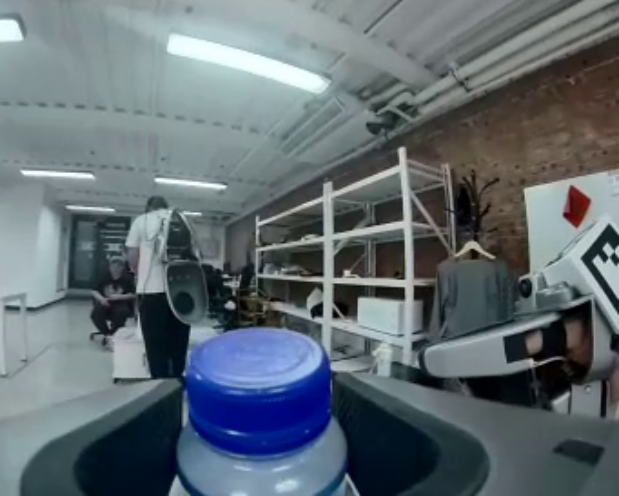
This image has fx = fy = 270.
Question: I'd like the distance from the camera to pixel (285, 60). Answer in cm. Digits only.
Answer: 172.0

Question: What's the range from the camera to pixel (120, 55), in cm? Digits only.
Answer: 170.5

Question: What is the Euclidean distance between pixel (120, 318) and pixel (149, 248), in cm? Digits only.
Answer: 198.2

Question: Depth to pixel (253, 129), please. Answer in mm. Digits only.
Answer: 3379

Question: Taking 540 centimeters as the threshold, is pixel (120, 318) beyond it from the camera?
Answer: nope

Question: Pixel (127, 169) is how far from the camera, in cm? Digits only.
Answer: 409.6

